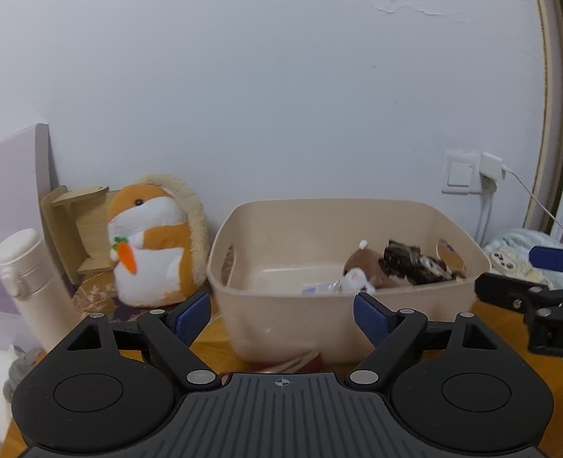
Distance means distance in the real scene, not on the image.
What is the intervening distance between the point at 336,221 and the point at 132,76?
0.408 meters

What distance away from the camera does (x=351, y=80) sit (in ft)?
1.325

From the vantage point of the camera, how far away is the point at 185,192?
339mm

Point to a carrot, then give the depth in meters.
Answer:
(127,257), 0.301 meters

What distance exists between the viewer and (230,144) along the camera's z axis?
43.4 cm

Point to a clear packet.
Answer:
(321,287)

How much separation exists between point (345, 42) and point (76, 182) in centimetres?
54.4

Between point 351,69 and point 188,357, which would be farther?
point 351,69

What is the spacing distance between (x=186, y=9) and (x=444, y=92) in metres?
0.484

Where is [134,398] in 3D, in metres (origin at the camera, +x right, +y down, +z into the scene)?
(-0.034, 0.038, 0.048)

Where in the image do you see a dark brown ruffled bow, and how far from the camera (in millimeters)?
(406, 262), 309 millimeters

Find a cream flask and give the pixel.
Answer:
(28, 284)

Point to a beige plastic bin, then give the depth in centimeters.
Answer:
[284,314], 22.3 centimeters

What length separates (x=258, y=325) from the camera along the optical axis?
0.773ft

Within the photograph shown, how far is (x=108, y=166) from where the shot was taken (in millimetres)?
417

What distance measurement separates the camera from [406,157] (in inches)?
18.74

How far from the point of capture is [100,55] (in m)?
0.325

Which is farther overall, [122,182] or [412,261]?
[122,182]

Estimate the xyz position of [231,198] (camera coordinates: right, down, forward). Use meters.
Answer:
(-0.088, -0.054, 0.475)

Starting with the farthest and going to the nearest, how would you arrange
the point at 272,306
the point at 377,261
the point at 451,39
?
the point at 451,39, the point at 377,261, the point at 272,306

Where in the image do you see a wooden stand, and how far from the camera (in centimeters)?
[76, 225], 42.0 centimeters

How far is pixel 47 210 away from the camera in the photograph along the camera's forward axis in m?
0.347

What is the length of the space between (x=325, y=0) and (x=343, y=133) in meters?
0.241
